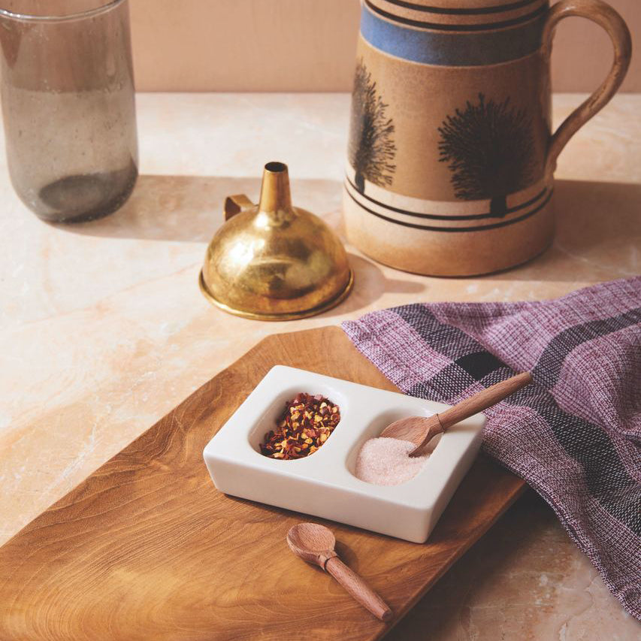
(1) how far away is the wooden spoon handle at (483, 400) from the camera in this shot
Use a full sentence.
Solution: Relative to the camera, the wooden spoon handle at (483, 400) sits at a depth of 27.2 inches.
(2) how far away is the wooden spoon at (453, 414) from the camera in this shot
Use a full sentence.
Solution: Relative to the camera, the wooden spoon at (453, 414) sits at a depth of 27.1 inches.
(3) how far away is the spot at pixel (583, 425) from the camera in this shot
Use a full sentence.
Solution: Relative to the camera, the spot at pixel (583, 425) sits at a depth of 28.8 inches.
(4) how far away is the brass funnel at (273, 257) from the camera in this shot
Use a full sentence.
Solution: Relative to the camera, the brass funnel at (273, 257) sits at a depth of 32.7 inches.
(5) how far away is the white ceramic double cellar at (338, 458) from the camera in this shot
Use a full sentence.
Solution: Relative to the camera, the white ceramic double cellar at (338, 458) sits at a depth of 26.8 inches.
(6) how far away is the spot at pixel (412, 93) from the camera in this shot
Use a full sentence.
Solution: Relative to the camera, the spot at pixel (412, 93) sits at a depth of 32.0 inches.
